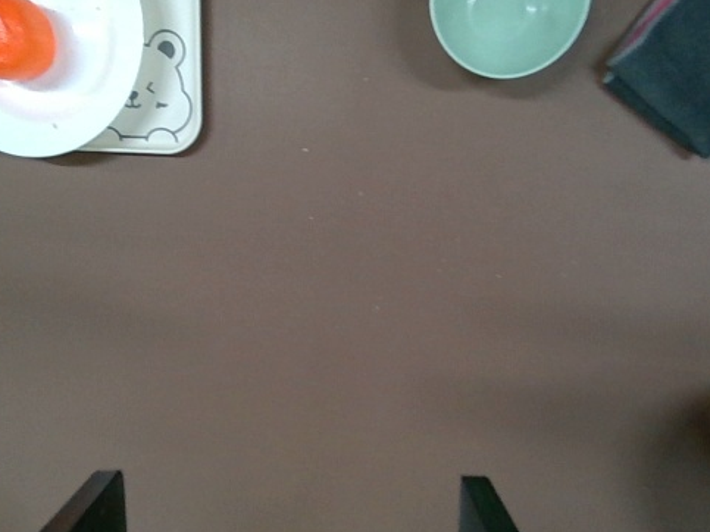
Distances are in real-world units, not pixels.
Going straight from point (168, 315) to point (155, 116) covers 20 centimeters.
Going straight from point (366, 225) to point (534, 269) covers 16 centimeters.
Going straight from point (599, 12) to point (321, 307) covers 36 centimeters.
